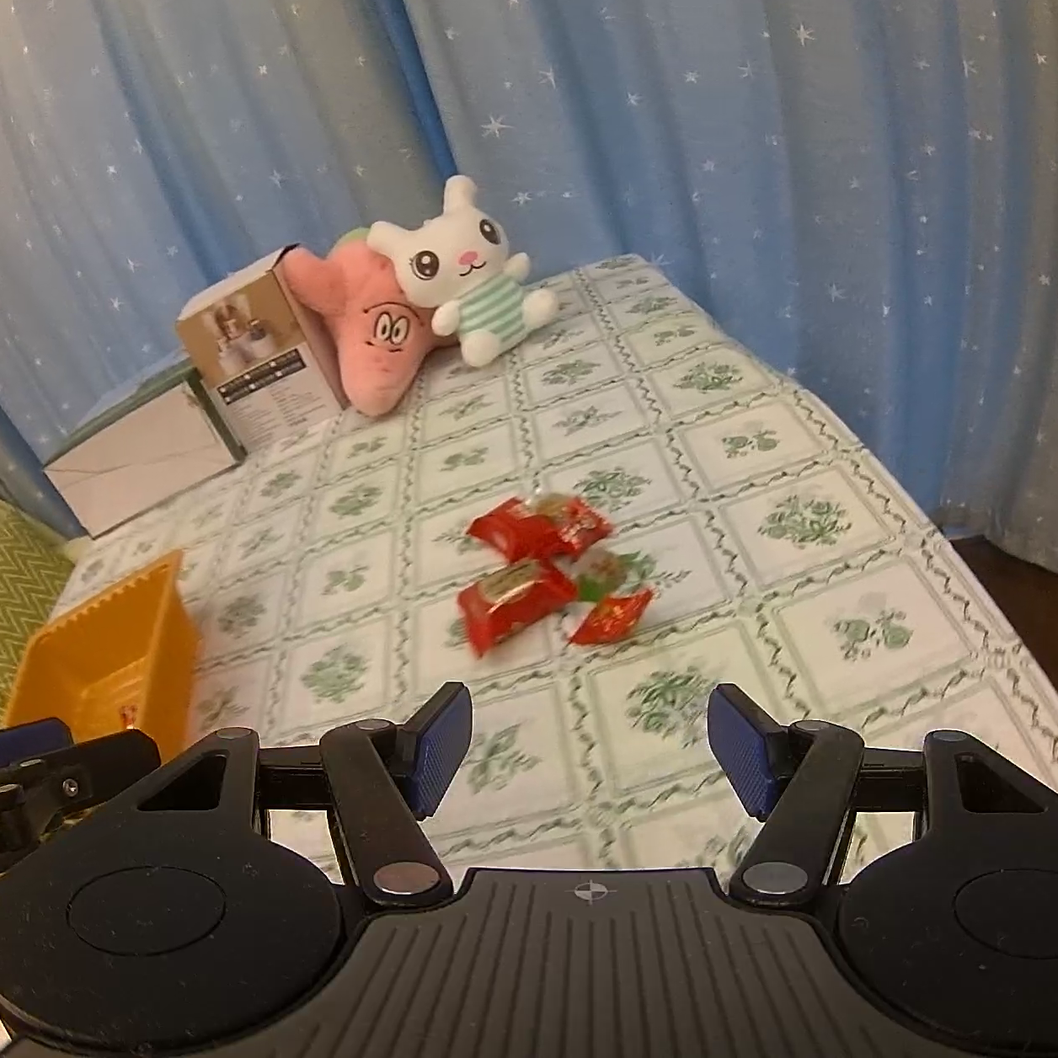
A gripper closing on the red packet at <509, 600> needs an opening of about 3.5 cm.
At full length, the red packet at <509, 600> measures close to 6.2 cm.
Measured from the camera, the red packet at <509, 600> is 34.6 cm away.
